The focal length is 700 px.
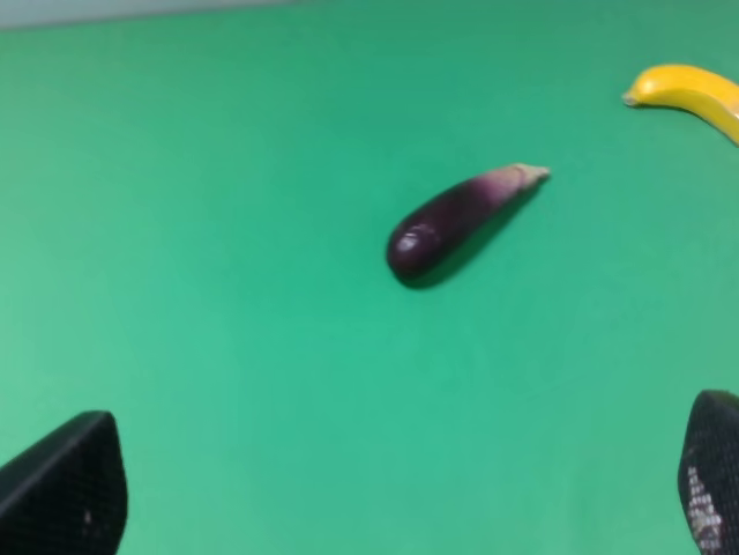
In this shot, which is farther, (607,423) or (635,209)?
(635,209)

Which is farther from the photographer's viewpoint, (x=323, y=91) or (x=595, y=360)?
(x=323, y=91)

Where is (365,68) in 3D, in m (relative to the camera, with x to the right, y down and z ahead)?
(-0.002, -0.188, 0.648)

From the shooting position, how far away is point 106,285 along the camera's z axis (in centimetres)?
51.7

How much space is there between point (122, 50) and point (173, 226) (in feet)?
0.639

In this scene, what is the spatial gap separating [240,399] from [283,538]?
0.313ft

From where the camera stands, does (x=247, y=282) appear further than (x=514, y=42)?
No

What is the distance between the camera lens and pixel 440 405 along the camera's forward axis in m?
0.492

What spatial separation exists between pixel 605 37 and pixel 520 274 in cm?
29.6

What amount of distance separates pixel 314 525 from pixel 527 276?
246 millimetres

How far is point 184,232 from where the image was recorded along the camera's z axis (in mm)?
544

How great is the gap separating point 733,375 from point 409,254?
0.255m

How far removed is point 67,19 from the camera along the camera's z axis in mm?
640

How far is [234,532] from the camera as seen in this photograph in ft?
1.441

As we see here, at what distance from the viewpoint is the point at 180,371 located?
1.602ft

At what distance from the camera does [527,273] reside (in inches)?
21.76

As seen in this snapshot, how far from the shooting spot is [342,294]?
20.84 inches

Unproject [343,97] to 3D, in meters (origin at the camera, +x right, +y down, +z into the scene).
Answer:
(-0.022, -0.157, 0.628)

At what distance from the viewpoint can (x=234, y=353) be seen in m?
0.498

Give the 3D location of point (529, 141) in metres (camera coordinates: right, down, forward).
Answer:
(0.142, -0.116, 0.621)

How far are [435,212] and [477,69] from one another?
204 millimetres
